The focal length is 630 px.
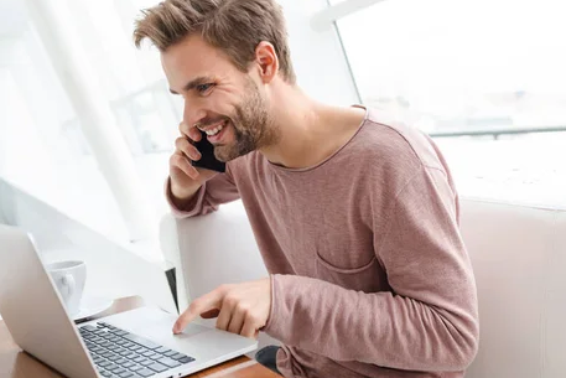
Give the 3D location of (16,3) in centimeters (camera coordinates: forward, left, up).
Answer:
(492, 207, 144)

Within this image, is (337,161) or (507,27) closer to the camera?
(337,161)

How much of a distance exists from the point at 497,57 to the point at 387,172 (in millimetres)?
1386

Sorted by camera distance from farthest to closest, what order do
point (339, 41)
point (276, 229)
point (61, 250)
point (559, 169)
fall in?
point (61, 250) → point (339, 41) → point (559, 169) → point (276, 229)

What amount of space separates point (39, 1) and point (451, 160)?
229 centimetres

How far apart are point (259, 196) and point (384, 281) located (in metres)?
0.33

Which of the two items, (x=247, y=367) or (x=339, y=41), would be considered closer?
(x=247, y=367)

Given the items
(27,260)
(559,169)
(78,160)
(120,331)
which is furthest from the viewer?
(78,160)

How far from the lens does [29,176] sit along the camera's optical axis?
5.17 meters

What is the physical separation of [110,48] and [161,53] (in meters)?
3.25

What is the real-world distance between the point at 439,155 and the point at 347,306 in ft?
1.17

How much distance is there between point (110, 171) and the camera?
3375 mm

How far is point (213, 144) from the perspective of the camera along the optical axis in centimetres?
119

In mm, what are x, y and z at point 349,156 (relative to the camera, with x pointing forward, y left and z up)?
(1050, -111, 53)

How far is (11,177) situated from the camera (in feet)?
16.3

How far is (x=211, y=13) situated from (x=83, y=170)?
200 inches

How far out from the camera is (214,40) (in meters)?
1.10

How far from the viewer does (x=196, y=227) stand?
144cm

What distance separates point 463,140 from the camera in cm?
243

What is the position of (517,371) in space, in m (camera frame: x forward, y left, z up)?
(1.06, -0.40, -0.31)

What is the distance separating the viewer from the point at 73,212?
5000mm

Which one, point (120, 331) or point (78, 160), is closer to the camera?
point (120, 331)

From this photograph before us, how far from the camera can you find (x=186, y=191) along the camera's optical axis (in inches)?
54.2
